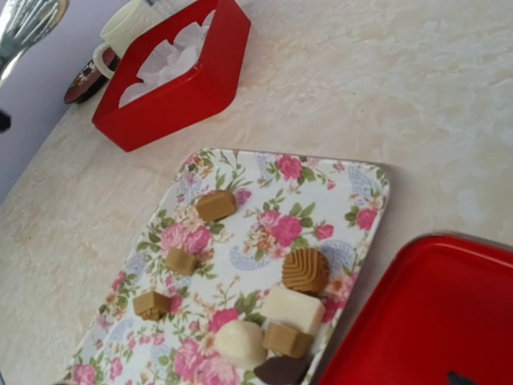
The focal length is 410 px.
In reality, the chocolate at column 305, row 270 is 2.9 cm wide.
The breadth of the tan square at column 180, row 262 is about 2.4 cm.
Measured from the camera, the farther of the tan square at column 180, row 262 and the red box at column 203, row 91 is the red box.
